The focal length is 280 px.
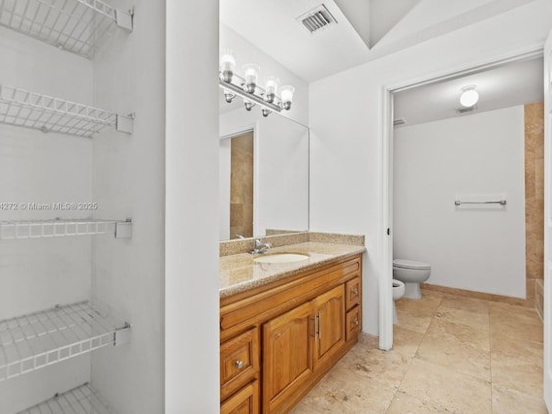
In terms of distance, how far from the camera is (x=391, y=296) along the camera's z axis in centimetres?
215

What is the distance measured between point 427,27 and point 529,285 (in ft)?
9.49

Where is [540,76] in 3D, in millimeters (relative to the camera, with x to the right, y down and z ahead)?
(2318, -1146, 2384)

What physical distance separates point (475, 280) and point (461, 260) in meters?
0.27

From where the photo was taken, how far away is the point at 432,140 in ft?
11.6

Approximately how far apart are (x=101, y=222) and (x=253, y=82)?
4.49ft

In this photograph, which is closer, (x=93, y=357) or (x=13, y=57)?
(x=13, y=57)

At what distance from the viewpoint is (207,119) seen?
85 cm

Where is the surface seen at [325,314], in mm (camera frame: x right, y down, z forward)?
(309, 667, 1726)

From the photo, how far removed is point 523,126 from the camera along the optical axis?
2.98 metres

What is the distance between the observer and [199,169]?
831 mm

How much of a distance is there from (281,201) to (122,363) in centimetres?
162

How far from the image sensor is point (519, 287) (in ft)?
9.81

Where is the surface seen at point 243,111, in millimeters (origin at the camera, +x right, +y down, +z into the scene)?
(-228, -686, 2024)

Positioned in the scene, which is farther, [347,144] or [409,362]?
[347,144]

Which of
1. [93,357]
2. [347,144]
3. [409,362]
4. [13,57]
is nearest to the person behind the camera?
[13,57]

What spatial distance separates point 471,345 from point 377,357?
0.80m

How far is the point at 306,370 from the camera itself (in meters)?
1.55

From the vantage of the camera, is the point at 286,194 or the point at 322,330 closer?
the point at 322,330

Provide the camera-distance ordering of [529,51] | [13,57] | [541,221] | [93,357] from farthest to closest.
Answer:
[541,221] > [529,51] > [93,357] > [13,57]

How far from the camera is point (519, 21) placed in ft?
5.21

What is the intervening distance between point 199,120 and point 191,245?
1.21ft

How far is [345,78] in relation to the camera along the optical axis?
7.65 ft
